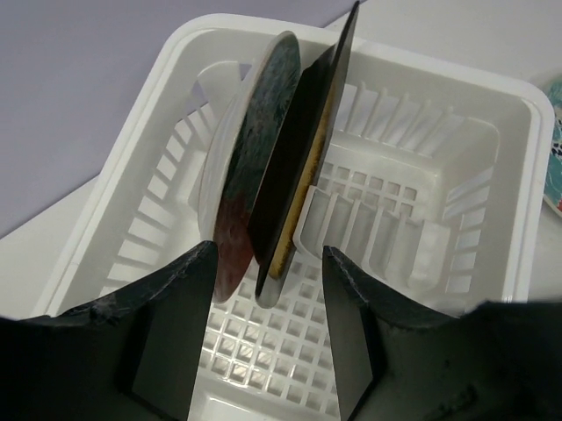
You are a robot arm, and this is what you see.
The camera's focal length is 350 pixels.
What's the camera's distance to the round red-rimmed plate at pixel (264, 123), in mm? 204 millimeters
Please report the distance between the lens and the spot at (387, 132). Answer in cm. 36.1 centimeters
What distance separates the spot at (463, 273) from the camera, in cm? 28.3 centimeters
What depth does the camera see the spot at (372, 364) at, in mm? 65 millimeters
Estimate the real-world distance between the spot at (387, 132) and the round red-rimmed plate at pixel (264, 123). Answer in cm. 20.1 centimeters
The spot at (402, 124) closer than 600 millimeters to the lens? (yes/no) yes
